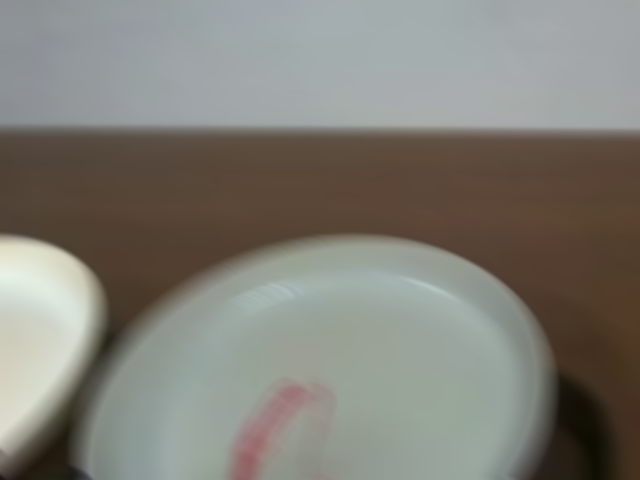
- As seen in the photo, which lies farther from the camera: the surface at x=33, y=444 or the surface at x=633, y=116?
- The surface at x=633, y=116.
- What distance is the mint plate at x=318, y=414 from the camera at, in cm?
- 36.8 cm.
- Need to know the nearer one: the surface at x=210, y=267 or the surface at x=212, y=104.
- The surface at x=210, y=267.
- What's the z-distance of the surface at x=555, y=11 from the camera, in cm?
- 58.0 cm.
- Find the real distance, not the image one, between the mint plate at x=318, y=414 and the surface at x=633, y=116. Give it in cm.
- 38.3 cm.
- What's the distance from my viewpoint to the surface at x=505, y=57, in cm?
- 61.0 cm.
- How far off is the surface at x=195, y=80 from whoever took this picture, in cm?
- 69.9 cm.
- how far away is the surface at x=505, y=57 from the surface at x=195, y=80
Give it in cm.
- 26.2 cm.
